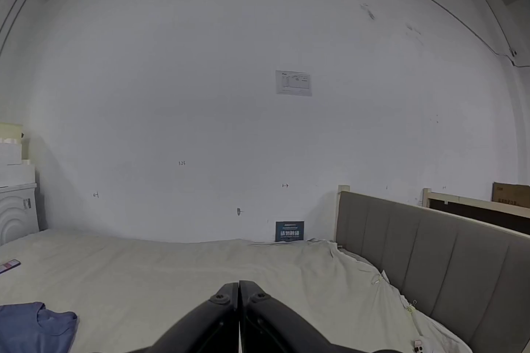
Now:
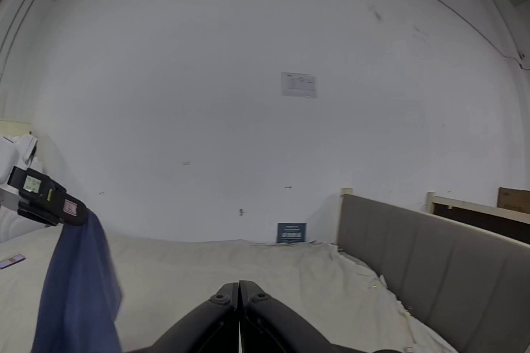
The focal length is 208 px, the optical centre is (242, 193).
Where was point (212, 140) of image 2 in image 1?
[208, 139]
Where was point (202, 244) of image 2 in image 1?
[200, 245]
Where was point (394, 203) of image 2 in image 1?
[390, 199]
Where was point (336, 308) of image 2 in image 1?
[340, 305]
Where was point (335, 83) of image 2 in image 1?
[330, 81]
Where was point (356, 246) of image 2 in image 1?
[356, 242]
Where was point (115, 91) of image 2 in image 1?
[108, 90]
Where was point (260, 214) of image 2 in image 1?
[257, 213]
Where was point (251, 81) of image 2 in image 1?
[246, 79]
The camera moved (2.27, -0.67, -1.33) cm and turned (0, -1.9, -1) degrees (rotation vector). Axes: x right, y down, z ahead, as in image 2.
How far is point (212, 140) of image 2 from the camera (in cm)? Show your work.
Match in image 1: (208, 139)
Lens distortion: small
With the camera's turn undone = (208, 139) rotated by (0, 1.9, 1) degrees = (216, 139)
Parallax in x = 216 − 212 = 4 px, too small to triangulate
Depth ≈ 120.4 cm
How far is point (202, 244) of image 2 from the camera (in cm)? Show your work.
Match in image 1: (200, 245)
Lens distortion: small
With the camera's turn undone = (200, 245) rotated by (0, 1.9, 1) degrees = (206, 244)
Parallax in x = 206 − 202 = 4 px, too small to triangulate
Depth ≈ 115.0 cm
